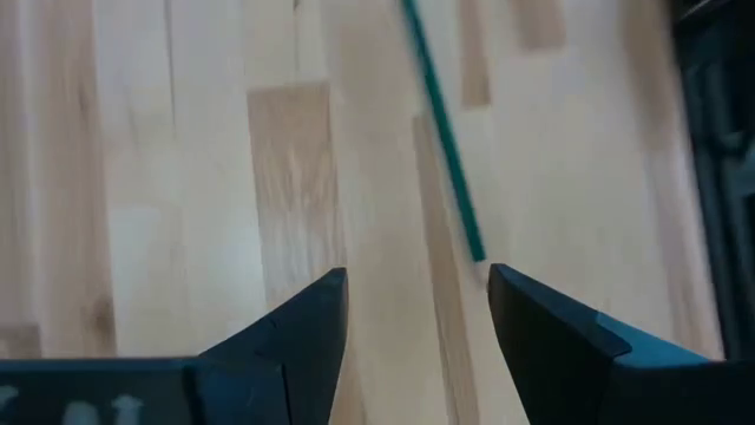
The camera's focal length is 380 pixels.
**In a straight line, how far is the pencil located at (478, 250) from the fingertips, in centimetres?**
The gap is 10.1 cm.

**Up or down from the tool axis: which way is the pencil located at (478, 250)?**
Move the gripper down.

